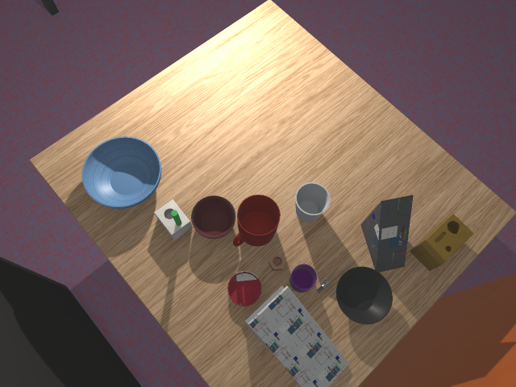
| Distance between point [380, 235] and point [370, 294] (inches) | 5 inches |
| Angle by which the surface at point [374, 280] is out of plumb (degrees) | 45° |
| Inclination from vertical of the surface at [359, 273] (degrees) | 44° |
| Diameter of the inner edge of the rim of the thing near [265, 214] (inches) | 3 inches |
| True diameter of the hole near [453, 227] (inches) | 1 inch |
